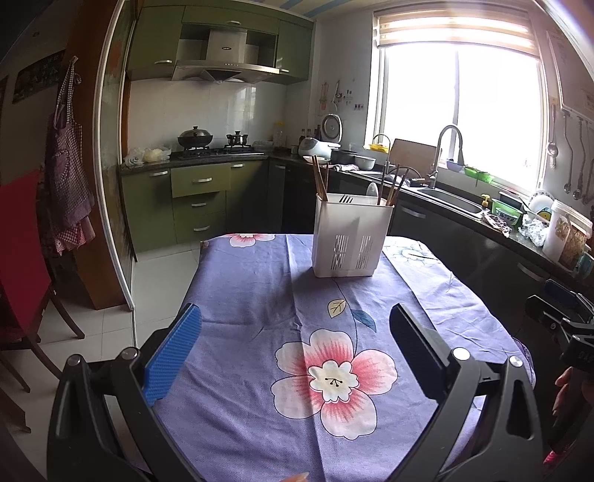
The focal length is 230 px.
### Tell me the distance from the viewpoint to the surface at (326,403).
0.7ft

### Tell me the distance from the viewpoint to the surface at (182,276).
5.2ft

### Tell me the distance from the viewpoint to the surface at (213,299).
1.2ft

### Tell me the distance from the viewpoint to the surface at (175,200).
5.3ft

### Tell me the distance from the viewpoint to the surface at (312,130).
7.0ft

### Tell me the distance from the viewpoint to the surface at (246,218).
6.8ft

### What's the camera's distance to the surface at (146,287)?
4.5ft

